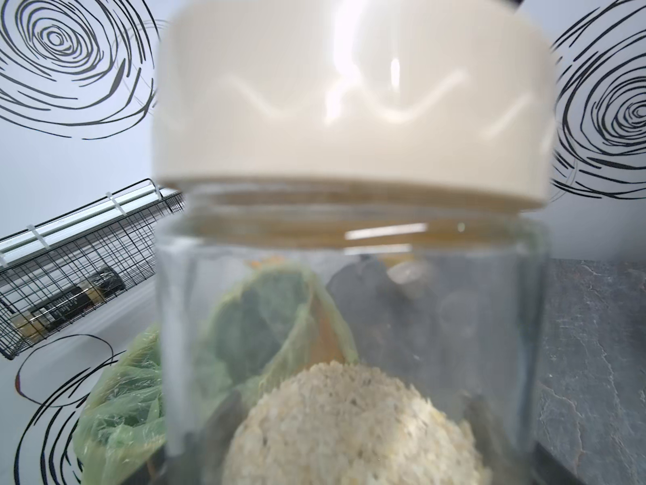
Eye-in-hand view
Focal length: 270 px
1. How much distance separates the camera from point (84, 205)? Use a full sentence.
The depth at point (84, 205) is 527 millimetres.
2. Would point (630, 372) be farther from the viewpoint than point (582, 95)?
No.
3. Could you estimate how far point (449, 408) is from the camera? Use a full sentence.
The distance between the lens and point (449, 408) is 128 millimetres.
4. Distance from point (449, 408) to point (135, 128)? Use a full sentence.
The real-world distance between point (135, 128) and point (449, 408) is approximately 684 millimetres.
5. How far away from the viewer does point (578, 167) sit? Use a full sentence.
The distance from the camera to point (578, 167) comes out to 493 millimetres.
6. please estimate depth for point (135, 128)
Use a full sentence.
The depth of point (135, 128) is 573 millimetres.
